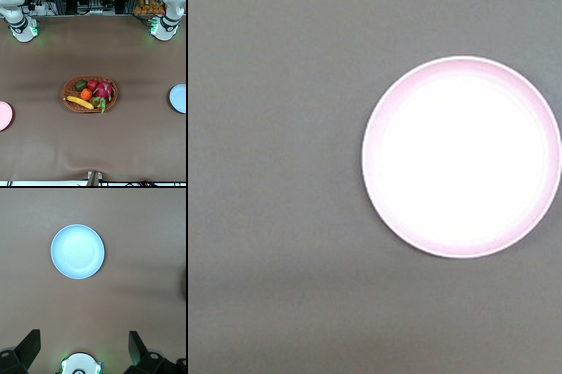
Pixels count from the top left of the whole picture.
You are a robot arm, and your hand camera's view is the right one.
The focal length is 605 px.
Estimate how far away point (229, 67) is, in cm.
60.5
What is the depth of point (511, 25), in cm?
59.3
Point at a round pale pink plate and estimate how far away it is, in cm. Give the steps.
Location: (461, 156)
Opposite edges: (462, 56), (462, 258)
Span in pixels = 258 − 56 = 202 px
Physical span ≈ 19.5 cm
Distance = focal length × physical span ÷ span in pixels = 605 × 19.5 ÷ 202 = 58.4 cm
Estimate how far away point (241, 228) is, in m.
0.624
